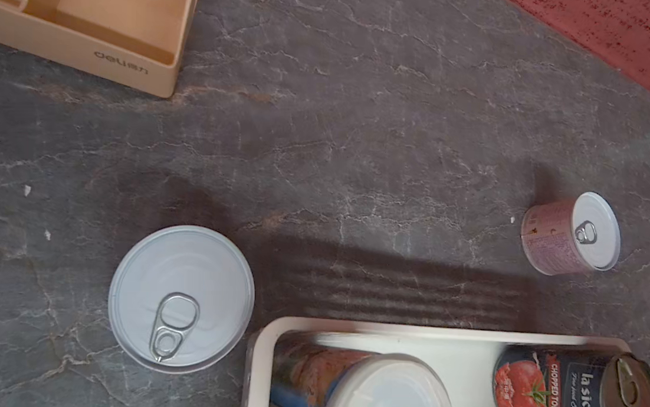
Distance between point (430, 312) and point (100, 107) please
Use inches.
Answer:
~12.0 inches
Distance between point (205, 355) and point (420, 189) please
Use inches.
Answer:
~9.7 inches
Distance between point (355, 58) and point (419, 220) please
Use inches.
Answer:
~6.3 inches
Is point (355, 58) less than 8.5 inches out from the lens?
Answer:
nope
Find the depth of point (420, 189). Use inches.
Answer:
~15.2 inches
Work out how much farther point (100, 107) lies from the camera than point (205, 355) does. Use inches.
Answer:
~2.5 inches
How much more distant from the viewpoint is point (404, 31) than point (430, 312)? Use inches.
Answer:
~2.5 inches
